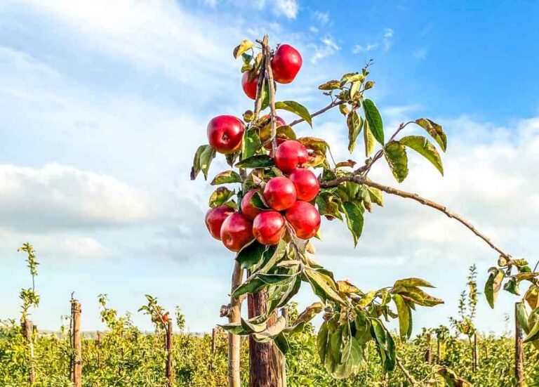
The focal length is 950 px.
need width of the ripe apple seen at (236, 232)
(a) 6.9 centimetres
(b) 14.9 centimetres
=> a
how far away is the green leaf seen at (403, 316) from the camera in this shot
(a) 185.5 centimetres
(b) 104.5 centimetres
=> a
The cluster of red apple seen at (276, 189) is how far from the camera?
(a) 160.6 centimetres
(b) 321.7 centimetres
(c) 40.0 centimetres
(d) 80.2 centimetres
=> a
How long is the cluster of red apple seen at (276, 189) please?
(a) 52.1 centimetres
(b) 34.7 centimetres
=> b
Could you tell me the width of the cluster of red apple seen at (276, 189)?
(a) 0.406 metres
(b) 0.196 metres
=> b
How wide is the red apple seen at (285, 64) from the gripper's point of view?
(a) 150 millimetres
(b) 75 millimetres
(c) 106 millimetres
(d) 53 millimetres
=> b
